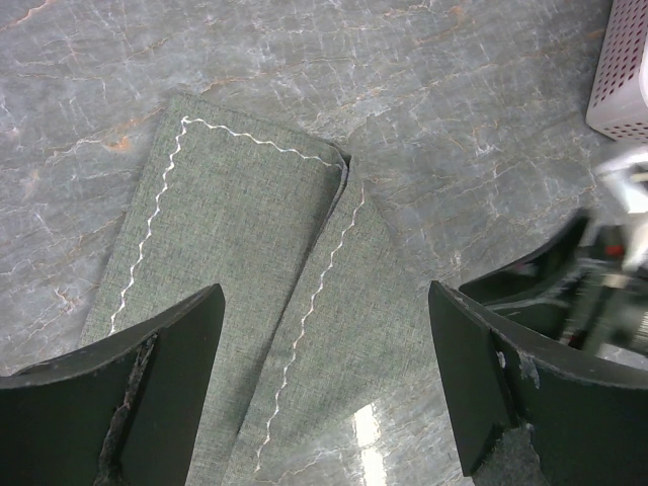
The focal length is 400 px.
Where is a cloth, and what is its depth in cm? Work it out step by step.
Position in the image: (248, 205)
Edge pixels: (151, 151), (328, 428)
Span in the image = sqrt((328 - 151)^2 + (428 - 151)^2) = 329 px
True span ≈ 30.1 cm
Depth = focal length * true span / span in the image = 400 * 30.1 / 329 = 36.6 cm
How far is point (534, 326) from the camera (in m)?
0.277
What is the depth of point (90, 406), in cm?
6.8
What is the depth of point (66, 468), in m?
0.066
